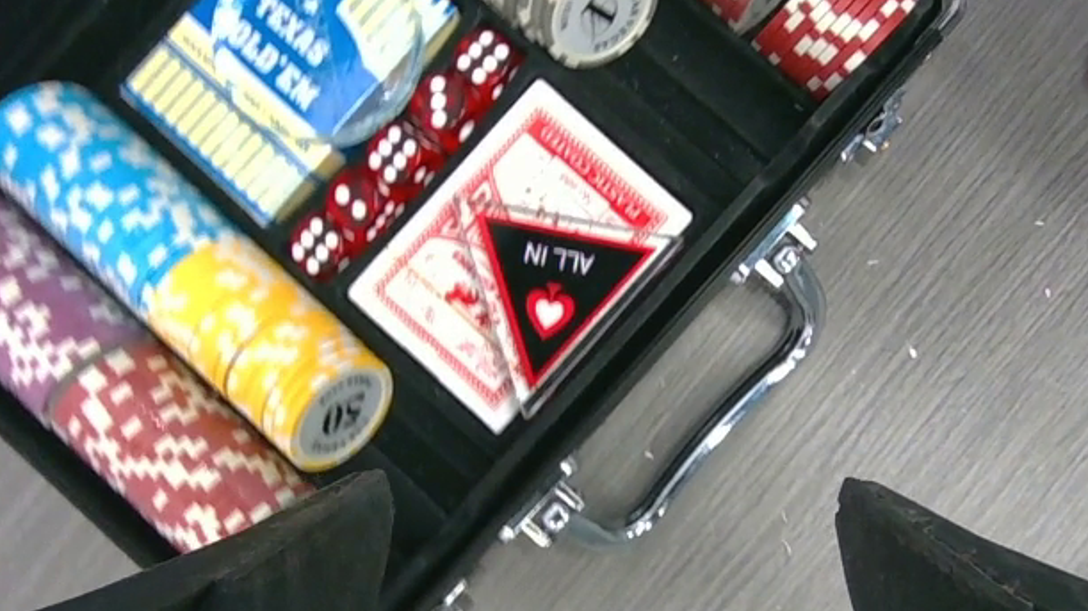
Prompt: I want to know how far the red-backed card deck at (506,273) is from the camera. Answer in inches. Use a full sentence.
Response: The red-backed card deck at (506,273) is at a depth of 9.1 inches.

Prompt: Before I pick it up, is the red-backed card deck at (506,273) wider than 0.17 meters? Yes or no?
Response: No.

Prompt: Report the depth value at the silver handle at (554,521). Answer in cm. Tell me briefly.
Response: The depth of the silver handle at (554,521) is 23.2 centimeters.

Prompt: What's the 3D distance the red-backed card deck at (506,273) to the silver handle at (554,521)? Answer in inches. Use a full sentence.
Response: As the crow flies, the red-backed card deck at (506,273) to the silver handle at (554,521) is 3.0 inches.

